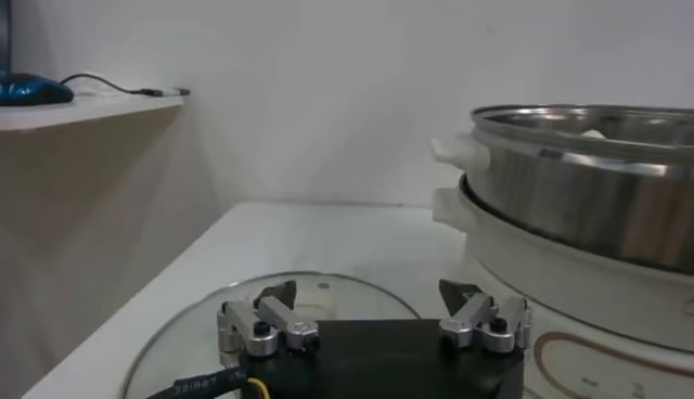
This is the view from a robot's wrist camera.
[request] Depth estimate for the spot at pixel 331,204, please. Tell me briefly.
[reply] It's roughly 71.8 cm from the lens.
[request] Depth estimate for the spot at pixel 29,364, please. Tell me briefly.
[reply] 97.6 cm.
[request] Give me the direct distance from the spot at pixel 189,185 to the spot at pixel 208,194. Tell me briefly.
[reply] Around 4.4 cm, point to point.
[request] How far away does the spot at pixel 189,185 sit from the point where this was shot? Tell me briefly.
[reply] Roughly 74.3 cm.
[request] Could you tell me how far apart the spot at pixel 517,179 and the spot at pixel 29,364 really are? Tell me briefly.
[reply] Estimated: 132.0 cm.
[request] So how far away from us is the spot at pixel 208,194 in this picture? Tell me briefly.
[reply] Approximately 74.6 cm.
